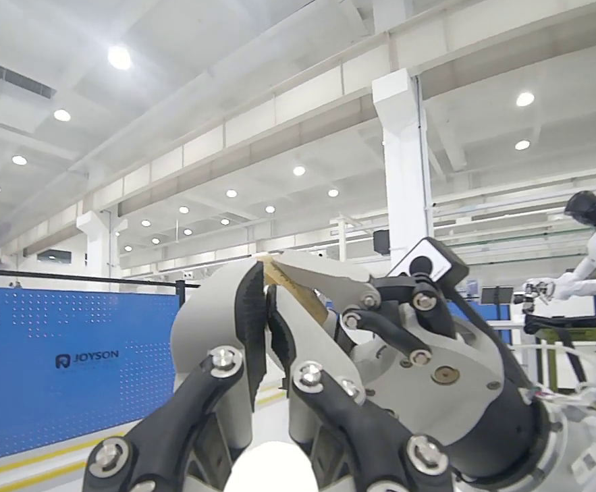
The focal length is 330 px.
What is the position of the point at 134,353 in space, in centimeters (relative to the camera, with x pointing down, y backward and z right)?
(75.2, -213.9, -116.0)

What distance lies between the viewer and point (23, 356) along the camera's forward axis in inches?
62.46

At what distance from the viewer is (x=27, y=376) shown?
62.13 inches

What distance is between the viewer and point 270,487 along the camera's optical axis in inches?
17.99

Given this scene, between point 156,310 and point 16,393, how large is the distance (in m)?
0.997

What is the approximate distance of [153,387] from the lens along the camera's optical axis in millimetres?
2209

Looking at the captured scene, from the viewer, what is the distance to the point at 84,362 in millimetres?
1849

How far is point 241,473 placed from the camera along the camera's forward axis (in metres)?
0.494

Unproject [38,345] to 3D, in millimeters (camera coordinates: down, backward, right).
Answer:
(556, -1663, -1485)

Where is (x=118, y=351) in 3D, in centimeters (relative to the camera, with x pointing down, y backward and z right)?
(71.2, -204.5, -122.4)

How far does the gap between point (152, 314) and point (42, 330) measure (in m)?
0.729

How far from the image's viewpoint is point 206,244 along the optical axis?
6.750m

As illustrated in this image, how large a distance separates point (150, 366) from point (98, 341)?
437 mm

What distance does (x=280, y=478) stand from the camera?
0.486 metres

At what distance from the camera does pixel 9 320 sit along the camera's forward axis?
62.17 inches
